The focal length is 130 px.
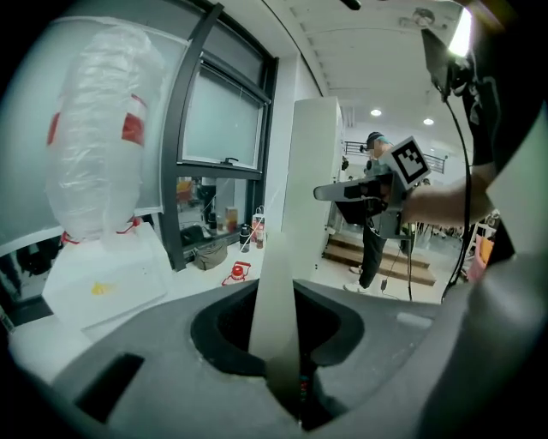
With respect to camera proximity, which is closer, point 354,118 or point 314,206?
point 314,206

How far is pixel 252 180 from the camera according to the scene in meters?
1.41

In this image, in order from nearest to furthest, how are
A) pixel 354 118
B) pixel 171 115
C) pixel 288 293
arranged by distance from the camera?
pixel 288 293 < pixel 171 115 < pixel 354 118

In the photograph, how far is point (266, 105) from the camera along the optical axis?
113.0 cm

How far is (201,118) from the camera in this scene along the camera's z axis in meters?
0.72

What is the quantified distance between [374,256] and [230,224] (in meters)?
1.57

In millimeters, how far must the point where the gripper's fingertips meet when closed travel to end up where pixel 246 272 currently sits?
716

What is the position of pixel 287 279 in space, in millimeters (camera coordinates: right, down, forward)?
(11, 51, 100)

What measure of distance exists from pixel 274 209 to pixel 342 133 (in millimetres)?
1175

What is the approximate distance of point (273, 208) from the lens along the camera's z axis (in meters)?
1.37

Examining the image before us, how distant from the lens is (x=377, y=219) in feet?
0.61

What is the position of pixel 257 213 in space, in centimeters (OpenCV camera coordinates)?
(-16.7, -3.2, 128.6)

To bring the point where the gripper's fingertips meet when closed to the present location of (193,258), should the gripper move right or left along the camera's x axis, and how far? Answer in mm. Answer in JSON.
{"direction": "left", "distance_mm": 627}

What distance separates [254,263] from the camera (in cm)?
99.3

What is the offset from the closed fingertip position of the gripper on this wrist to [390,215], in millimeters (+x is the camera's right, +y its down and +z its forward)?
(182, -56, 58)

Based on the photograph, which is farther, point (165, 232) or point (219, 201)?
point (219, 201)

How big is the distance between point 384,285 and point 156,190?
2.26 meters

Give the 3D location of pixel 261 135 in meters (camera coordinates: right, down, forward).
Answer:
(-0.130, -0.867, 1.227)

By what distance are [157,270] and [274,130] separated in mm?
1461

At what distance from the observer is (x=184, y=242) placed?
0.99m

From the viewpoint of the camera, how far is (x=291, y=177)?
1224 millimetres

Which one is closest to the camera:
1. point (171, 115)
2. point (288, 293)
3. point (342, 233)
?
point (288, 293)

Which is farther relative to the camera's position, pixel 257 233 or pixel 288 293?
pixel 257 233

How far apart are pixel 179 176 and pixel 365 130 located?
7.16 meters

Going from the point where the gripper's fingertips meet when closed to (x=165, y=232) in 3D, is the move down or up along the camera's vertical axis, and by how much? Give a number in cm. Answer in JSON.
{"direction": "down", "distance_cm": 4.6}

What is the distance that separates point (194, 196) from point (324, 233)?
4.222 feet

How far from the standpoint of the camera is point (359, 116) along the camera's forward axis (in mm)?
4478
